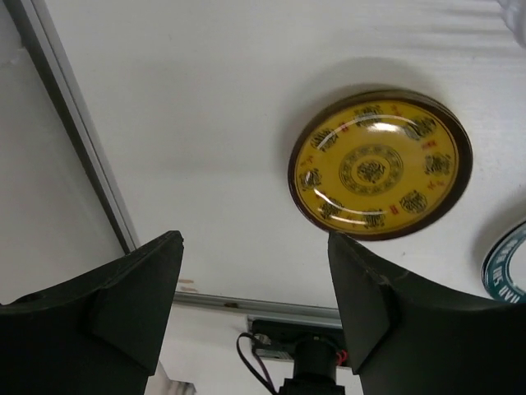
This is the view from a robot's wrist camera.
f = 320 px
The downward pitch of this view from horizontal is 52°.
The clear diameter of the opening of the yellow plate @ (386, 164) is 137 millimetres.
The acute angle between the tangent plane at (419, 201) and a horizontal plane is 14°.
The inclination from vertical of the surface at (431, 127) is 73°.
